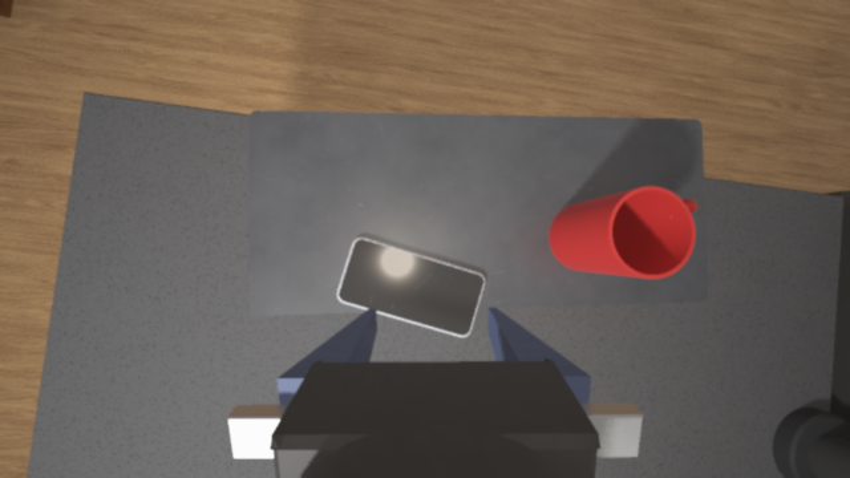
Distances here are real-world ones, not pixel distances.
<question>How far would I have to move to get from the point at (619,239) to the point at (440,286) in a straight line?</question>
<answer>196 millimetres</answer>
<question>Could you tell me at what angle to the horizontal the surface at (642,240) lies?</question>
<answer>90 degrees</answer>
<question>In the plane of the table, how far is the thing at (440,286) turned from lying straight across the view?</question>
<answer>17 degrees</answer>
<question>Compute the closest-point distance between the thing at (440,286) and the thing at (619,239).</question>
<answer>81 millimetres</answer>
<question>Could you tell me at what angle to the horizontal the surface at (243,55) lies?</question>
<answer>0 degrees</answer>
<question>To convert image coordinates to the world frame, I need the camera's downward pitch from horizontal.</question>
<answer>84 degrees</answer>
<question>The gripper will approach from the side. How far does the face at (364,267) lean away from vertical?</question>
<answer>90 degrees</answer>
